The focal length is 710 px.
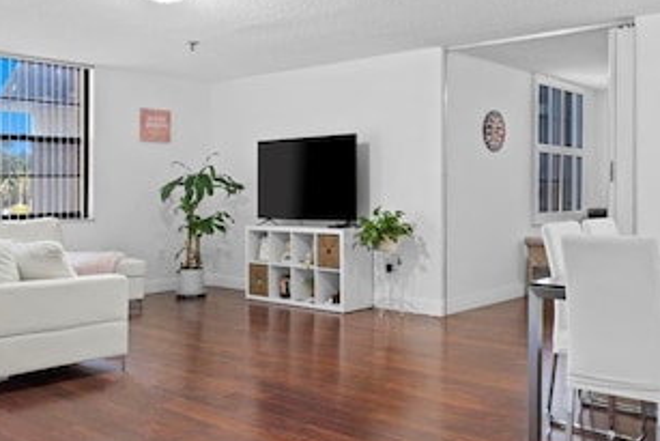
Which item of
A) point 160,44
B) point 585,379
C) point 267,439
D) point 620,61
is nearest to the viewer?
point 585,379

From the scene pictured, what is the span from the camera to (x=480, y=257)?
6.90 meters

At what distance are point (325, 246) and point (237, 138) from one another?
2239mm

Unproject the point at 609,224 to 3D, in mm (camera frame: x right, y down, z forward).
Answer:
(1662, 26, 4026)

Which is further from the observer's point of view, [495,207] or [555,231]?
[495,207]

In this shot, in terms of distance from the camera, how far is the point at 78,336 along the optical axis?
474 cm

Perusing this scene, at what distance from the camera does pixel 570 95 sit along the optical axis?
8376 mm

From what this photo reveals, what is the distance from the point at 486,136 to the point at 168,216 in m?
3.81

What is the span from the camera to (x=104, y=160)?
26.1 ft

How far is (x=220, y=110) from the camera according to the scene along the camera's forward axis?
8.75 m

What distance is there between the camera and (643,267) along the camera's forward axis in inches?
99.8

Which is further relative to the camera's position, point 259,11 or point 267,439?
point 259,11

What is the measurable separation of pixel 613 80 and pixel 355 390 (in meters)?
3.06

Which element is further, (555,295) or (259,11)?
(259,11)

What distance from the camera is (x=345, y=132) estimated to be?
729 centimetres

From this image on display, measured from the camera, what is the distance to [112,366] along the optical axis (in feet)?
16.5

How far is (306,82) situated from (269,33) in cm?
167

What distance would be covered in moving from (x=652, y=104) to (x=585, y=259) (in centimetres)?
289

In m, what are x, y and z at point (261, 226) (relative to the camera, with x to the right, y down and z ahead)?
(-0.67, 0.06, 7.48)

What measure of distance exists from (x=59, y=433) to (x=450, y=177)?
398cm

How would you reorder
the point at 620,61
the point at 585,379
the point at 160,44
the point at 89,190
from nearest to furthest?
the point at 585,379 → the point at 620,61 → the point at 160,44 → the point at 89,190

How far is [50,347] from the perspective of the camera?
4625 millimetres

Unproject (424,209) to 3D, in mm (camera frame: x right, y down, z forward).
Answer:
(909, -106, 6608)
